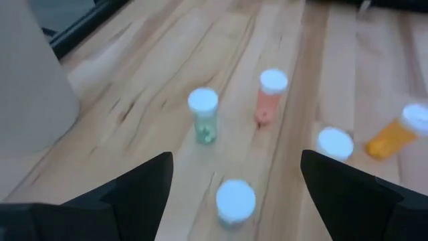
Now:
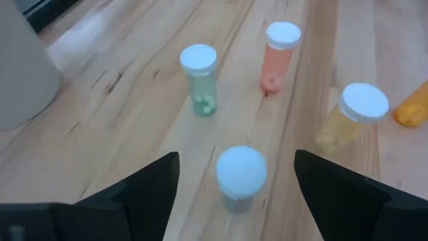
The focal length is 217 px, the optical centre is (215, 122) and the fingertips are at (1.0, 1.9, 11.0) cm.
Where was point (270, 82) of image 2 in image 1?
[263, 115]
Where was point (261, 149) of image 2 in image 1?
[252, 176]
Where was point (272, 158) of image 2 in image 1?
[262, 185]
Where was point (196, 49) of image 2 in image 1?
[201, 94]
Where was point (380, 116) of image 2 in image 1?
[348, 154]
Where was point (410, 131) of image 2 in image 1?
[379, 162]
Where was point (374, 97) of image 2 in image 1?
[341, 141]
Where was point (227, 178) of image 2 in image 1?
[223, 203]
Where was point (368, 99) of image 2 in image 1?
[338, 143]
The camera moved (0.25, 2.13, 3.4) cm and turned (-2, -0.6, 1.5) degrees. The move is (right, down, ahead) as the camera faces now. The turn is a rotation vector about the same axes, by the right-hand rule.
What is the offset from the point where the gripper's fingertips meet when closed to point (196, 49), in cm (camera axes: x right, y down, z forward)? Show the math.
Same point in image 1: (201, 94)
Lens distortion: small
With the camera's turn undone = (201, 94) rotated by (2, 0.6, -1.5) degrees = (202, 87)
Shift in y = 87 − 49 = 38 px
Pixels from centre = 87 − 122 = -35 px
Depth = (focal length × move down − pixels from centre × move ahead) / shift = (217 × 2.13 − (-35) × 3.4) / 38 = (462.21 − (-119)) / 38 = 581.21 / 38 = 15.3 cm
Right of the camera = (x − centre x) × depth / focal length = (196 − 215) × 15.3 / 217 = -1.3 cm
Down from the camera = (y − centre y) × depth / focal length = (49 − 122) × 15.3 / 217 = -5.1 cm
From the fingertips = (right, down, depth) − fingertips = (-1.3, -5.1, 15.3) − (1.0, 1.9, 11.0) = (-2.3, -7.0, 4.3) cm
Would the fingertips close on that exact spot? no
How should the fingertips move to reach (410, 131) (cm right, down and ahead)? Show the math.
Same point in image 1: (379, 162)
Lens distortion: small
With the camera's turn undone = (379, 162) rotated by (2, 0.6, -1.5) degrees = (383, 150)
Shift in x = 383 − 410 = -27 px
Pixels from centre = 383 − 215 = 168 px
Depth = (focal length × move right − pixels from centre × move ahead) / shift = (217 × 0.25 − 168 × 3.4) / (-27) = (54.25 − 571.2) / (-27) = -516.95 / (-27) = 19.1 cm
Right of the camera = (x − centre x) × depth / focal length = (410 − 215) × 19.1 / 217 = 17.2 cm
Down from the camera = (y − centre y) × depth / focal length = (131 − 122) × 19.1 / 217 = 0.8 cm
From the fingertips = (right, down, depth) − fingertips = (17.2, 0.8, 19.1) − (1.0, 1.9, 11.0) = (16.2, -1.1, 8.1) cm
Would the fingertips close on that exact spot? no
